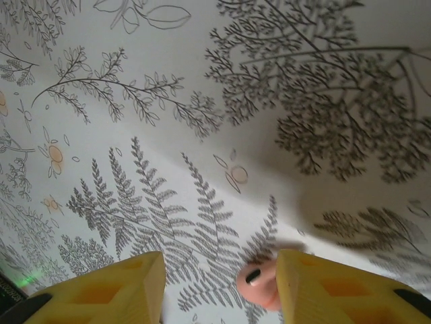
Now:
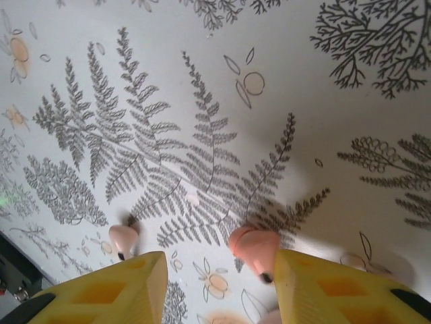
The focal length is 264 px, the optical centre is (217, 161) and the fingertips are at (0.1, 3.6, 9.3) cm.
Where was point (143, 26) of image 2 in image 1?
[150, 136]
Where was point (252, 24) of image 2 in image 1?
[231, 133]
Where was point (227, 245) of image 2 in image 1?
[239, 306]
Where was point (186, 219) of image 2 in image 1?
[201, 284]
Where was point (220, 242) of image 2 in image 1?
[233, 304]
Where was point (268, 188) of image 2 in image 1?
[265, 255]
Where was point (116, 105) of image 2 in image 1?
[134, 193]
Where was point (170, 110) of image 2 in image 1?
[177, 196]
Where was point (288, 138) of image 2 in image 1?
[273, 215]
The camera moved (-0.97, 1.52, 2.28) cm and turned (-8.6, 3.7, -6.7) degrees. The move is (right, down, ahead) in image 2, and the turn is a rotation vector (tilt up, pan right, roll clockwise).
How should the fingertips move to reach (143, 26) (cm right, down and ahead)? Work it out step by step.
Same point in image 1: (150, 136)
Lens distortion: small
With the camera's turn undone = (150, 136) rotated by (8.6, -3.7, 6.7) degrees = (135, 85)
Parallax in y = 85 − 26 = 59 px
Pixels from centre = 85 − 161 = -76 px
Depth = (focal length × move down − pixels from centre × move ahead) ÷ parallax = (264 × 1.52 − (-76) × 2.28) ÷ 59 = (401.28 − (-173.28)) ÷ 59 = 574.56 ÷ 59 = 9.7 cm
Right of the camera = (x − centre x) × depth ÷ focal length = (143 − 217) × 9.7 ÷ 264 = -2.7 cm
Down from the camera = (y − centre y) × depth ÷ focal length = (26 − 161) × 9.7 ÷ 264 = -5.0 cm
From the fingertips = (right, down, depth) − fingertips = (-2.7, -5.0, 9.7) − (0.1, 3.6, 9.3) = (-2.8, -8.6, 0.4) cm
Between the fingers? no
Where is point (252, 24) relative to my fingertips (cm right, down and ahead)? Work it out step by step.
Same point in image 1: (231, 133)
Lens distortion: small
With the camera's turn undone = (231, 133) rotated by (8.6, -3.7, 6.7) degrees = (220, 93)
Parallax in y = 93 − 24 = 69 px
Pixels from centre = 93 − 161 = -68 px
Depth = (focal length × move down − pixels from centre × move ahead) ÷ parallax = (264 × 1.52 − (-68) × 2.28) ÷ 69 = (401.28 − (-155.04)) ÷ 69 = 556.32 ÷ 69 = 8.1 cm
Right of the camera = (x − centre x) × depth ÷ focal length = (252 − 217) × 8.1 ÷ 264 = 1.1 cm
Down from the camera = (y − centre y) × depth ÷ focal length = (24 − 161) × 8.1 ÷ 264 = -4.2 cm
From the fingertips = (right, down, depth) − fingertips = (1.1, -4.2, 8.1) − (0.1, 3.6, 9.3) = (1.0, -7.8, -1.2) cm
Between the fingers? no
